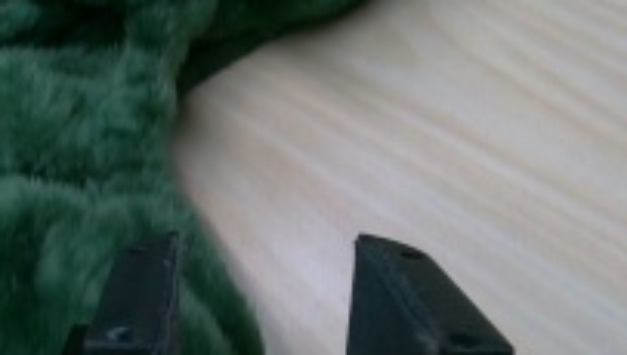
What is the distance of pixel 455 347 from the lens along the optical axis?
0.240 feet

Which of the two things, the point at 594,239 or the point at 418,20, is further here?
the point at 418,20

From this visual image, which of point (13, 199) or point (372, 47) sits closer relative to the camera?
point (13, 199)

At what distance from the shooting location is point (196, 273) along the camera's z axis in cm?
13.6

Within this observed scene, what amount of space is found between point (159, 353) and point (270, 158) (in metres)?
0.121

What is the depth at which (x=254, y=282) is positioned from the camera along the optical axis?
0.538ft

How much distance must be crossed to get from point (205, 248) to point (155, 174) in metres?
0.027

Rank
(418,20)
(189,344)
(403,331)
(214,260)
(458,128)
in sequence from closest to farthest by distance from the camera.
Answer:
(403,331)
(189,344)
(214,260)
(458,128)
(418,20)

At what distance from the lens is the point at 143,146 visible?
16.5cm

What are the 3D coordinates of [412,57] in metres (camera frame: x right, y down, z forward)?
(0.028, -0.035, 0.210)

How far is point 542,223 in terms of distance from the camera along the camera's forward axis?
0.575 ft

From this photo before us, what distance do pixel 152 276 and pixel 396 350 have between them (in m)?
0.032

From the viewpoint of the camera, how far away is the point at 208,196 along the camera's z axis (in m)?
0.179

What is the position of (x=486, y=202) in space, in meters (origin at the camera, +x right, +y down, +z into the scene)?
(0.043, 0.007, 0.179)

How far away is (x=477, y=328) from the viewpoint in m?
0.077

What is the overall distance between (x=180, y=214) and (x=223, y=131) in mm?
44

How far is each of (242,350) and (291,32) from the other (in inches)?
4.53

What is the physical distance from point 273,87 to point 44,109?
0.068m

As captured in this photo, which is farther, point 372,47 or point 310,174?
point 372,47

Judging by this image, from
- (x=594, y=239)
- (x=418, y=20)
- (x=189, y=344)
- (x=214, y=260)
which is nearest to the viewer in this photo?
(x=189, y=344)

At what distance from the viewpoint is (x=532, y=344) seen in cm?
15.6

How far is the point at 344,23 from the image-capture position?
22.0 cm

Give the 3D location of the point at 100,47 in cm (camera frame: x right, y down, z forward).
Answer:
(-6.0, -3.7, 18.6)
